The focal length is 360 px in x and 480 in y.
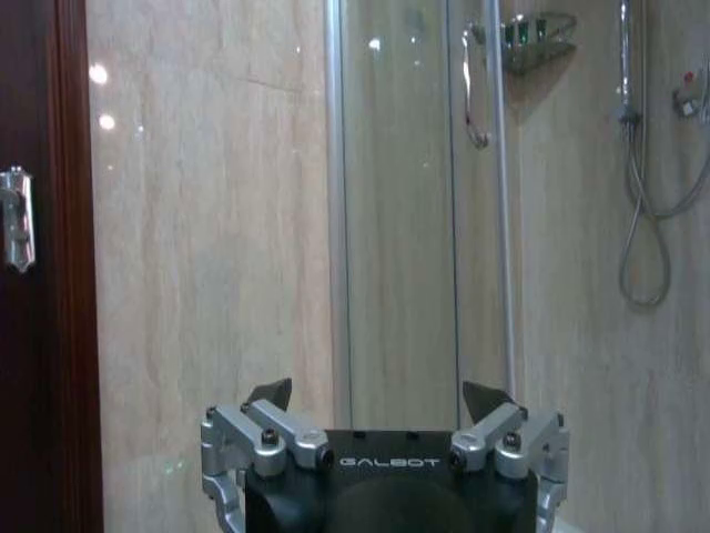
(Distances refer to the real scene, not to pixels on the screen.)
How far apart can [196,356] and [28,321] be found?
1.002 feet

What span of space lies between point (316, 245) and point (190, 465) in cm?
45.7

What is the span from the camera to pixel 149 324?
71.0 centimetres

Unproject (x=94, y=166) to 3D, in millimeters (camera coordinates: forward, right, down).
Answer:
(668, -491, -144)

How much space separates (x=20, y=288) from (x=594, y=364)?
1513 mm

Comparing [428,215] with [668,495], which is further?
[668,495]

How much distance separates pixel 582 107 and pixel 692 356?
0.652m

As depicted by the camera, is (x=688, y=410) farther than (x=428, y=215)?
Yes

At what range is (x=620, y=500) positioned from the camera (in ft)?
3.702

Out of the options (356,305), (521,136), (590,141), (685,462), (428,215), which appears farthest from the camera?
(521,136)

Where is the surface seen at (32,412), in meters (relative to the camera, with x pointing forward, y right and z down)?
(0.689, -0.624, 0.205)

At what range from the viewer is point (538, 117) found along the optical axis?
133.5cm

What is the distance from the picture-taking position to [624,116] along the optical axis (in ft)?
3.463

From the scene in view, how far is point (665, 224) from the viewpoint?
103.5 centimetres

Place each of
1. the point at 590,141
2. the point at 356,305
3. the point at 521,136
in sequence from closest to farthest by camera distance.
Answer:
the point at 356,305
the point at 590,141
the point at 521,136

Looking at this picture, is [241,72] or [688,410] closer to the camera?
[241,72]

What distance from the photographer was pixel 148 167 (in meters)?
0.715

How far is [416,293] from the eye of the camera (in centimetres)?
71.4

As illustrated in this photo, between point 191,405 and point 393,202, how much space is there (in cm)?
53.0

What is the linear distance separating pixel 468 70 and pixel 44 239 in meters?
0.818

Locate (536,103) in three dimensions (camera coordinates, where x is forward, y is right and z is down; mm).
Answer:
(1342, 660, -464)

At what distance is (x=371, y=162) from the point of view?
33.55 inches

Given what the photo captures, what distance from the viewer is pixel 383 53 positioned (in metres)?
0.825
